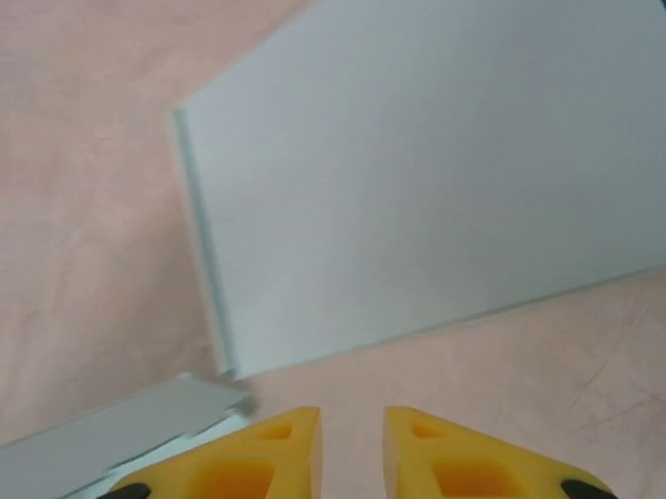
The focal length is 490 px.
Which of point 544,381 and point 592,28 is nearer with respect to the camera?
point 592,28

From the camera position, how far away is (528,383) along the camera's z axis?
146 mm

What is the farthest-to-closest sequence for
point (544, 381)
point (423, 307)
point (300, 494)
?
point (544, 381)
point (423, 307)
point (300, 494)

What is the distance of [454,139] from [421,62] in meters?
0.023

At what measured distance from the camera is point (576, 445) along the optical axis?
0.452 ft

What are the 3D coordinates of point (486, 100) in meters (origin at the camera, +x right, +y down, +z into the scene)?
(0.036, -0.035, 0.112)

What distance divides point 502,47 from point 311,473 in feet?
0.322

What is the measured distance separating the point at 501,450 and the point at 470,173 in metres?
0.065

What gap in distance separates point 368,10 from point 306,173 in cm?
4.8

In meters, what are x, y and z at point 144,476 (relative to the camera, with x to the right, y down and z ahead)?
(-0.026, 0.031, 0.066)

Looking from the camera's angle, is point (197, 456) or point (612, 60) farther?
point (612, 60)

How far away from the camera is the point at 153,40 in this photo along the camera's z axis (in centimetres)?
25.5

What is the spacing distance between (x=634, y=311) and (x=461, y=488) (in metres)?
0.089

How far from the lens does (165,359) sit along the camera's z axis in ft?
0.801

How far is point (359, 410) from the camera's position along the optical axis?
0.180 m

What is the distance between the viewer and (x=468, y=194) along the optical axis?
115 millimetres

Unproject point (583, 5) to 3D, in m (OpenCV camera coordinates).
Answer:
(0.053, -0.052, 0.101)

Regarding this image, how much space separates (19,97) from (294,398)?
0.300 meters

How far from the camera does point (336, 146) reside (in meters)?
0.136

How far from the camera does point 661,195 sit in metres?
0.093

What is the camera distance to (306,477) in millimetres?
66

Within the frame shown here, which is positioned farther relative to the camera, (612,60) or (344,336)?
(344,336)

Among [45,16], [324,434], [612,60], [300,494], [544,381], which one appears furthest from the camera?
[45,16]
